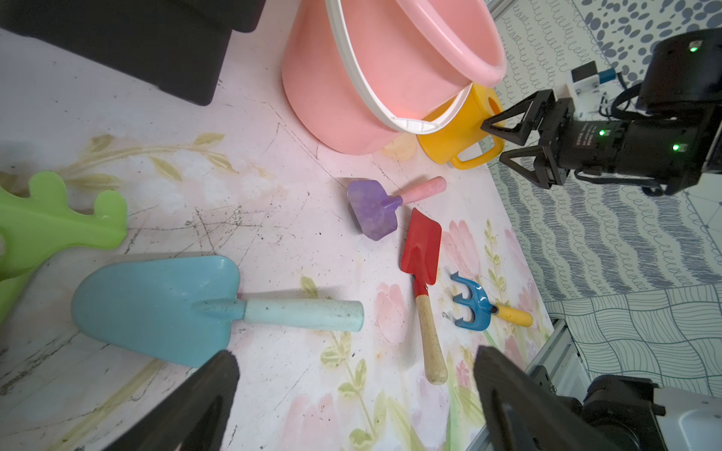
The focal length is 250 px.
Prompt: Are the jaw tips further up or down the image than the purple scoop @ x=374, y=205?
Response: down

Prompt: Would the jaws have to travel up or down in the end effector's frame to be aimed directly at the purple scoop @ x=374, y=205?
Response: down

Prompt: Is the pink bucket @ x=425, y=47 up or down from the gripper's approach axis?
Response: up

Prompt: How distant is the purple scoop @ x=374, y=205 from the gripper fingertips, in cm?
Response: about 25.0 cm

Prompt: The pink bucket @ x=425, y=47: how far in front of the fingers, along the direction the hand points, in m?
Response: about 0.170 m

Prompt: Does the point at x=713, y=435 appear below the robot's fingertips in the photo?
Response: yes

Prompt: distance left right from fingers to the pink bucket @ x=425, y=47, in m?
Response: right: 0.054 m

